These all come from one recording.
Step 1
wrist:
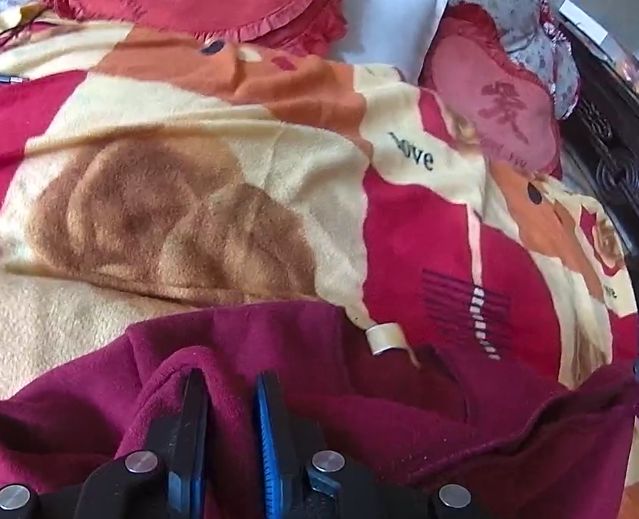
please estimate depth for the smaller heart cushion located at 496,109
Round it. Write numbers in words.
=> seventy-one centimetres
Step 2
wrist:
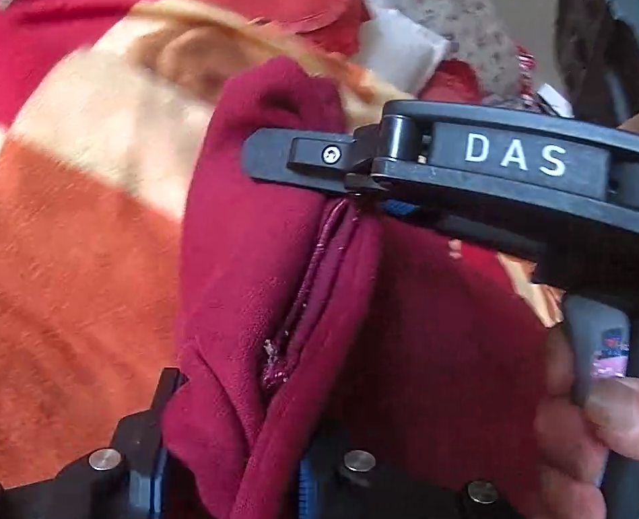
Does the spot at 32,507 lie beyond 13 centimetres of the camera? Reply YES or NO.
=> NO
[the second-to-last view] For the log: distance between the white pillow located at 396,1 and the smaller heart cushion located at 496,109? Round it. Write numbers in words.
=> twenty-eight centimetres
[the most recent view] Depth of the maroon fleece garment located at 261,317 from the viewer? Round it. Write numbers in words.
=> ten centimetres
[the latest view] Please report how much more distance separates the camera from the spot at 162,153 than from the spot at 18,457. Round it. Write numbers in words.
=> seven centimetres
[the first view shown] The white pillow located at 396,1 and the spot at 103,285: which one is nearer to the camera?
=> the spot at 103,285
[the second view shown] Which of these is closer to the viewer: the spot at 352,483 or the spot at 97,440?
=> the spot at 352,483
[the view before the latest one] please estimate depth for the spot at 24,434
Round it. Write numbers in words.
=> eleven centimetres
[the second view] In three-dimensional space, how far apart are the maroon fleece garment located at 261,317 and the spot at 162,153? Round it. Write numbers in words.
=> eleven centimetres
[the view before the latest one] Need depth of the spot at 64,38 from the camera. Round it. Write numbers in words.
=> twenty-nine centimetres
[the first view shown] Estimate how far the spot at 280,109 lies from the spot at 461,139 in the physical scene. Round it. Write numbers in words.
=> twenty-five centimetres
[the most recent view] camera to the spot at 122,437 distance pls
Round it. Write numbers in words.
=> eight centimetres
